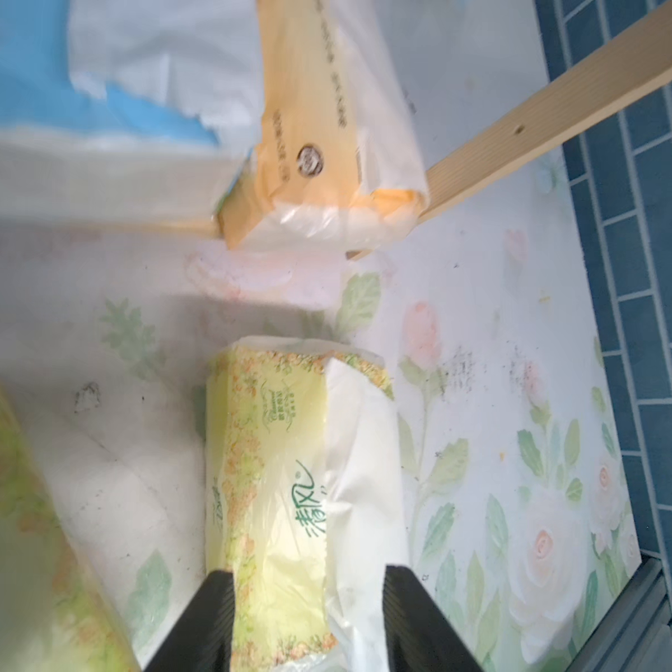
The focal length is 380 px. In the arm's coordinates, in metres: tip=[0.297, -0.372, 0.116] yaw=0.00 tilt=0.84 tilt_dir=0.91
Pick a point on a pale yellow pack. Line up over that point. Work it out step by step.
Pale yellow pack: pixel (289, 465)
Where the gripper would land: (219, 523)
Offset right in the image: about 0.024 m
Offset up in the image: about 0.019 m
Image right, in the arm's axes = (cos(yaw), sin(yaw)) = (cos(0.00), sin(0.00)) = (1.000, 0.000)
Image up, in the arm's axes = (-sin(yaw), cos(yaw)) = (0.000, 1.000)
Move = offset right * image right + offset up * image up = 0.024 * (1.000, 0.000) + 0.019 * (0.000, 1.000) = (0.024, 0.019) m
Goal = tip + move = (0.297, -0.372) + (0.024, 0.019) = (0.321, -0.353) m
Distance to move = sqrt(0.024^2 + 0.019^2) = 0.031 m
Lined up already (within 0.02 m)? 0.031 >= 0.02, so no
